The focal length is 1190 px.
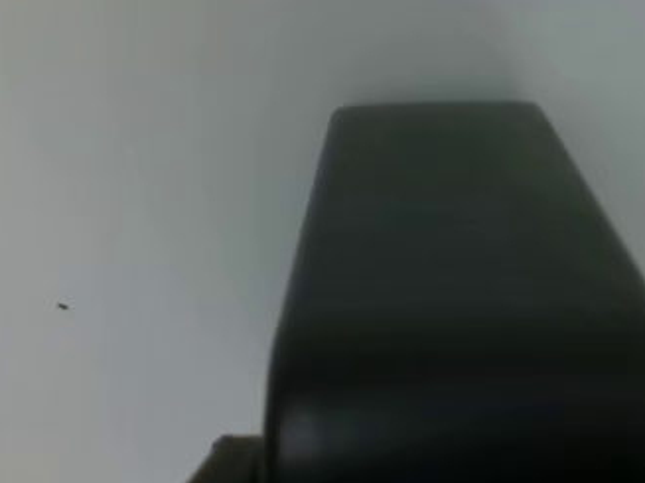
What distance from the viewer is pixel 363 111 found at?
17.8 cm

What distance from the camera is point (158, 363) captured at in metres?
0.19

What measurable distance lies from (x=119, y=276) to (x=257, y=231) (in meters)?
0.02

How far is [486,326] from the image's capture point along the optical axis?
0.295 ft

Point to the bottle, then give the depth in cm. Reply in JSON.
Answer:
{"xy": [478, 328], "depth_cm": 9.0}

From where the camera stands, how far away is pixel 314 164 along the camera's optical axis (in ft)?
0.60

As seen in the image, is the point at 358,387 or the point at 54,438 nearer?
the point at 358,387

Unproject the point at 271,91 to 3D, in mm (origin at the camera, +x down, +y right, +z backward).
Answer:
(-22, -8, -180)

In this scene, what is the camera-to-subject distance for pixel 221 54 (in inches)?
6.97

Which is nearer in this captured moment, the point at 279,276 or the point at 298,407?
the point at 298,407

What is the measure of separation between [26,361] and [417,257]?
0.10 meters

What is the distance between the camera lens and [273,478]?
0.09 metres

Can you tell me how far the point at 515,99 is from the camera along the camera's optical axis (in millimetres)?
187

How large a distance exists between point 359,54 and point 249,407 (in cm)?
5.9

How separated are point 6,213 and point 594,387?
11.4 cm

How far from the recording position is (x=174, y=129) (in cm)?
17.9

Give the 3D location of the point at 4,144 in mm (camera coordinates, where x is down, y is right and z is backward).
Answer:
(-14, -45, -176)
